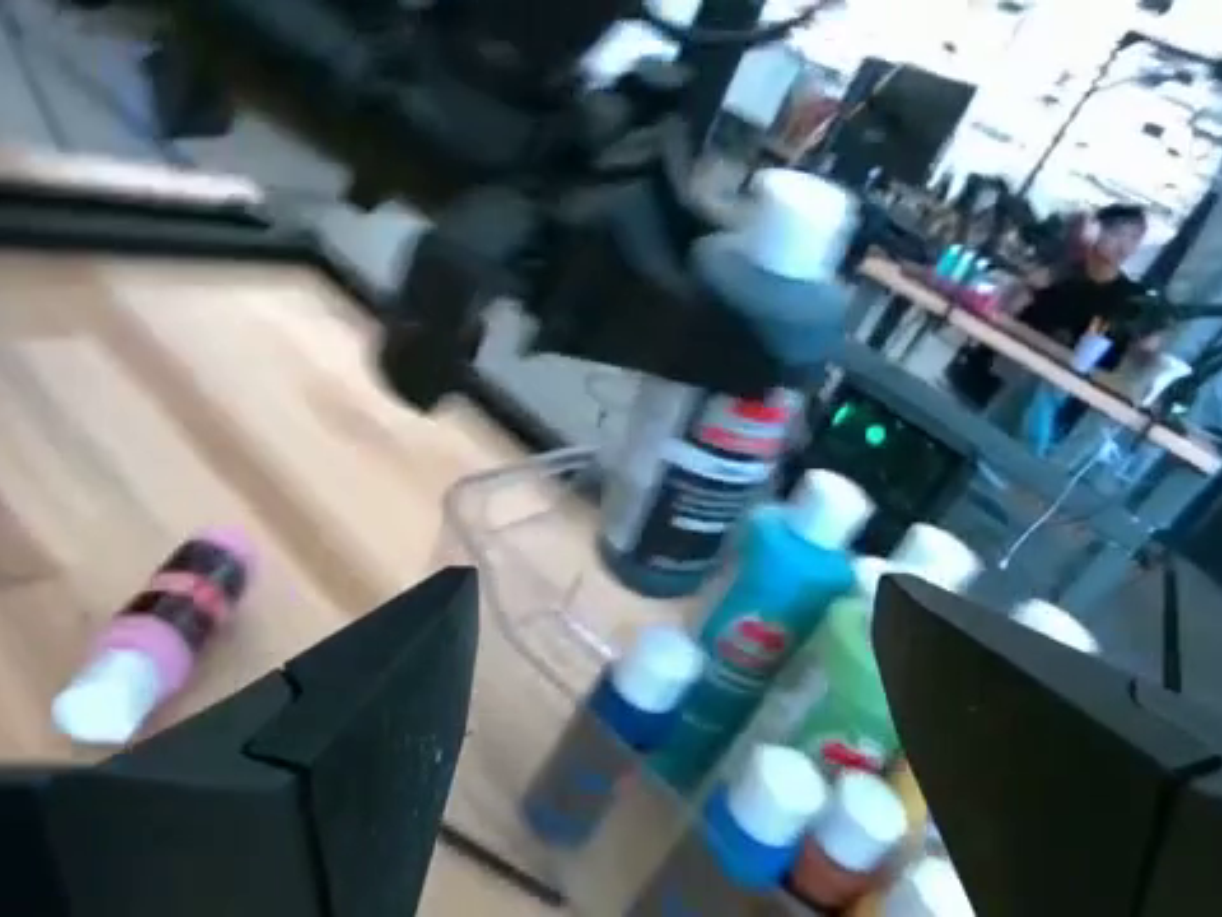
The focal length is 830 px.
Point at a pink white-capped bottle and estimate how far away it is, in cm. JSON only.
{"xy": [138, 666], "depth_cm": 29.1}
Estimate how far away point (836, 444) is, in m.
3.014
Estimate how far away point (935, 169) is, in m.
3.239
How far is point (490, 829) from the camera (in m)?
0.332
